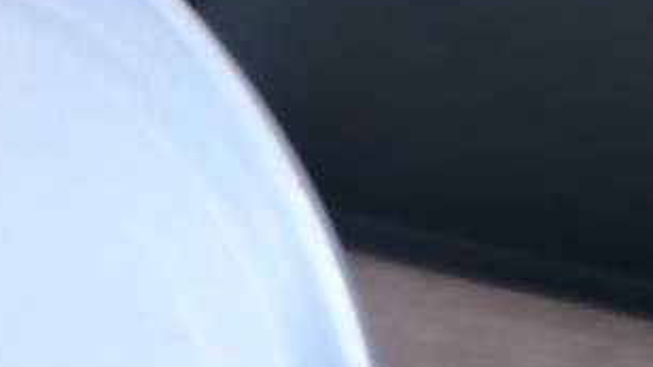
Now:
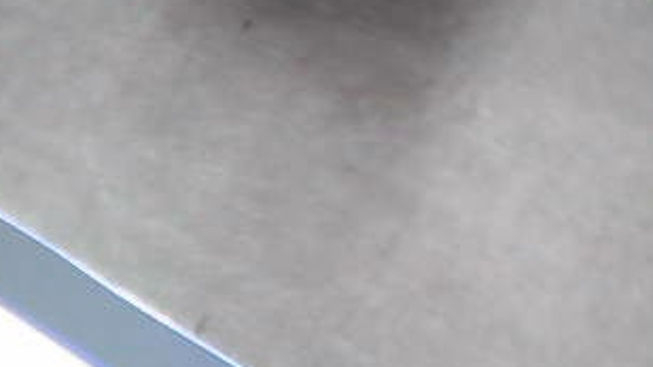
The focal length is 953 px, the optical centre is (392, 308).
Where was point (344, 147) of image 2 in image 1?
out of view
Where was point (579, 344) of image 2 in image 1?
out of view
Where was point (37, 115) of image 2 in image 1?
out of view
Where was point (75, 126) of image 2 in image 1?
out of view
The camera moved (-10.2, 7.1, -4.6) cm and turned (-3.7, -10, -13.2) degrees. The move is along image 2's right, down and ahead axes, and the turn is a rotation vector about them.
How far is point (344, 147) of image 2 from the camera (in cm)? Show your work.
In image 1: out of view, so can't triangulate
Depth by eye ≈ 45.4 cm
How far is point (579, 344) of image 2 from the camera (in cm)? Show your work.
In image 1: out of view, so can't triangulate
Depth by eye ≈ 39.0 cm
